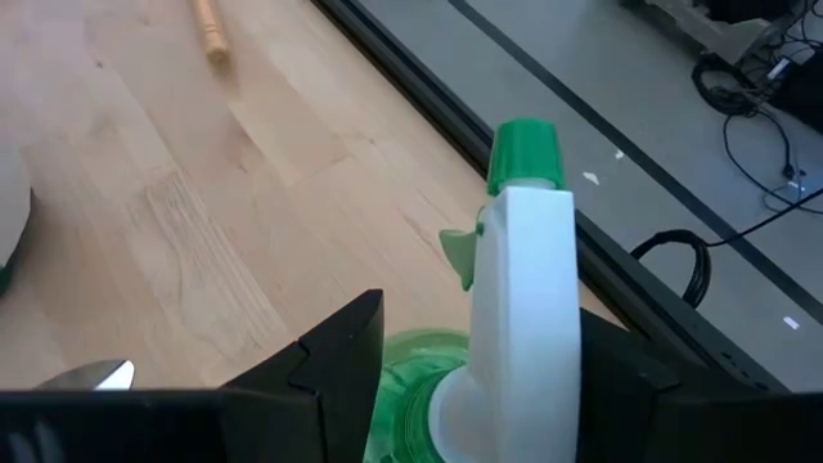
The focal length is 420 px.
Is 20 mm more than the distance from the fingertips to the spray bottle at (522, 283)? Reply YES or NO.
NO.
